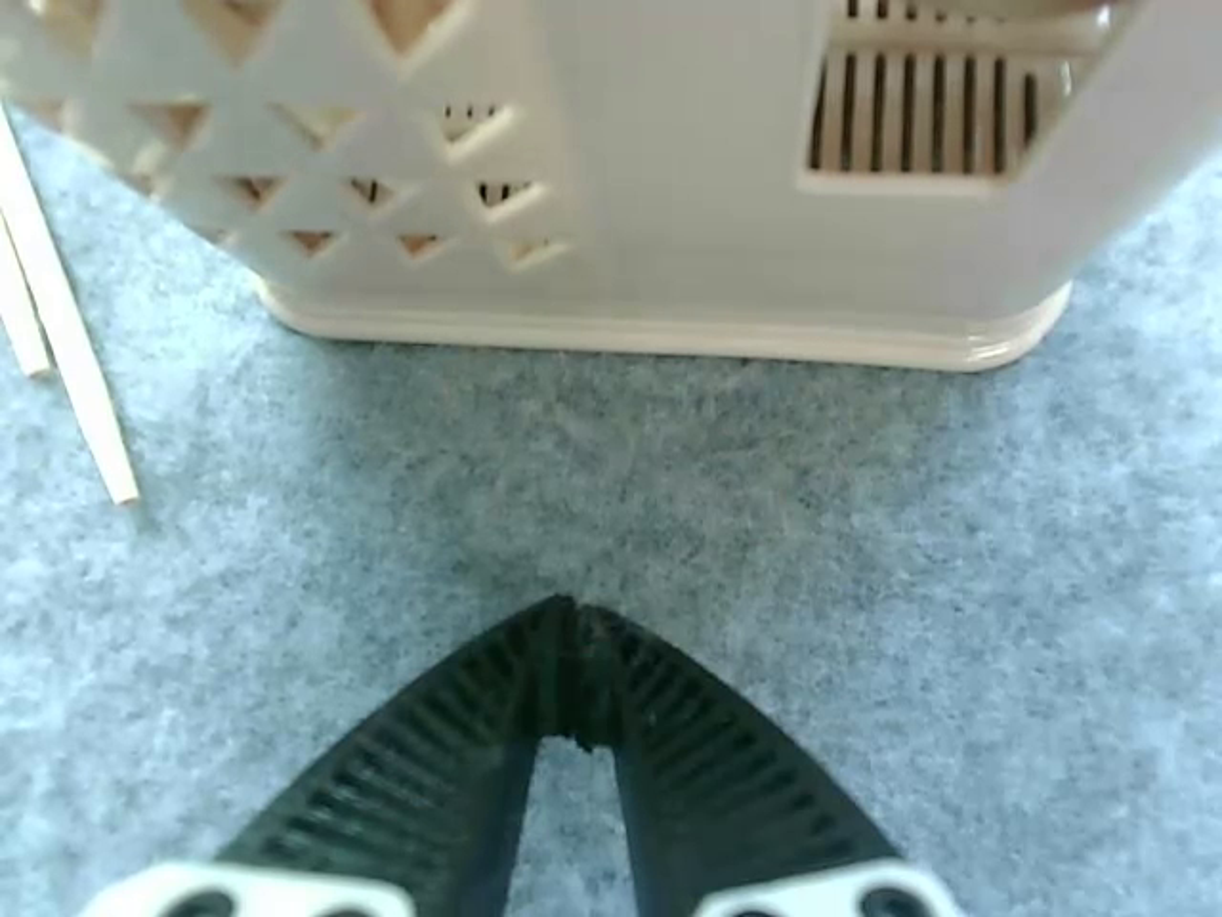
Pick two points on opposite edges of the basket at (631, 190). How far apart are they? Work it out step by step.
Physical size ≈ 12.4 cm
Opposite edges: (126, 185), (1175, 185)
Size in the image = 1175 − 126 = 1049 px
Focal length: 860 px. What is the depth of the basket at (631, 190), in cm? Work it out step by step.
Depth = focal length × physical size / size in the image = 860 × 12.4 / 1049 = 10.2 cm
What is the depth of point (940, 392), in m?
0.14
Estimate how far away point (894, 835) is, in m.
0.13
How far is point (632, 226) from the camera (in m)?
0.11
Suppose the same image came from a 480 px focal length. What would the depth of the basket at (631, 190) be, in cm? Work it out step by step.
Depth = focal length × physical size / size in the image = 480 × 12.4 / 1049 = 5.7 cm
